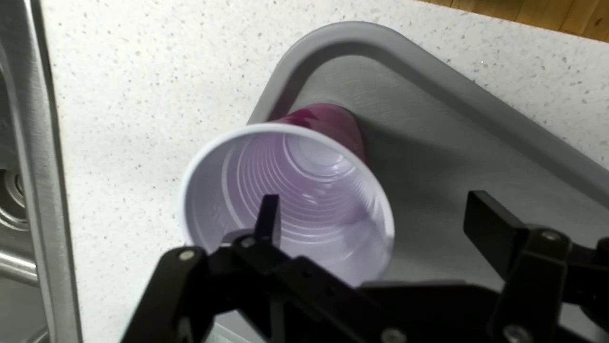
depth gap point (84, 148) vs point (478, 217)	0.15 m
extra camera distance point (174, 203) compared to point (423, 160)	0.06 m
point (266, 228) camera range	0.13 m
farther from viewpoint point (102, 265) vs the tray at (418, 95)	point (102, 265)
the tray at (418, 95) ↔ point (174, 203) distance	0.22 m
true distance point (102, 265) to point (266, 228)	0.31 m
